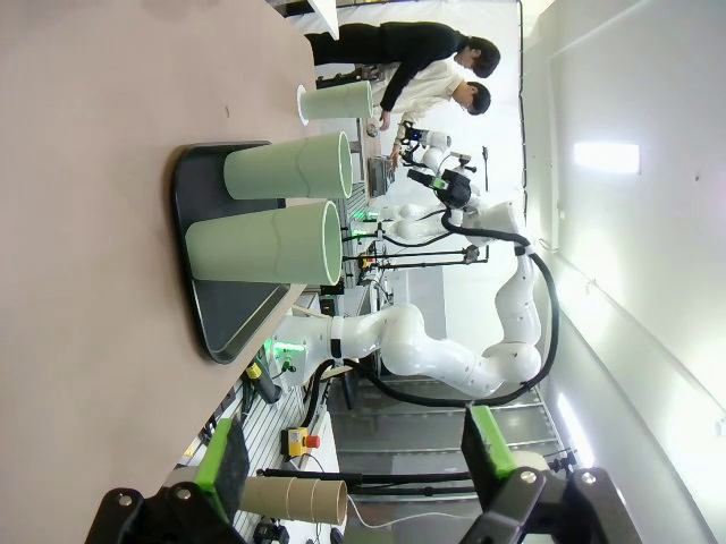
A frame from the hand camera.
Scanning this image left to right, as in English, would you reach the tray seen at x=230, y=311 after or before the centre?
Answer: before
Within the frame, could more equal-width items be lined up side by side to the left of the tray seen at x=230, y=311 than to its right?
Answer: no
